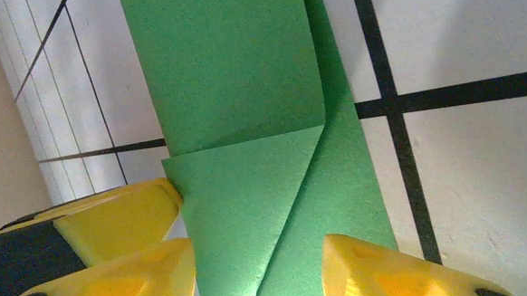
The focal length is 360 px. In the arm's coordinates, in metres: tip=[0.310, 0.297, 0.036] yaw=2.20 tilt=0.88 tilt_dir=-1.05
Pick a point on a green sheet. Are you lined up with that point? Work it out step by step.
Green sheet: pixel (247, 91)
Spot straight below the gripper: (314, 219)
Gap right in the picture ≈ -0.028 m
Gap up in the picture ≈ 0.034 m
Picture right, in the arm's axes = (cos(yaw), sin(yaw)) = (cos(2.20), sin(2.20)) = (-0.589, 0.808)
Picture up, in the arm's axes = (-sin(yaw), cos(yaw)) = (-0.808, -0.589)
Move = gap right * picture right + gap up * picture up = -0.028 * (-0.589, 0.808) + 0.034 * (-0.808, -0.589) = (-0.011, -0.043) m
New position = tip + move = (0.310, 0.297) + (-0.011, -0.043) = (0.299, 0.254) m
Length of the move = sqrt((-0.011)^2 + (-0.043)^2) = 0.044 m
Lined up (within 0.02 m)? 0.044 >= 0.02, so no
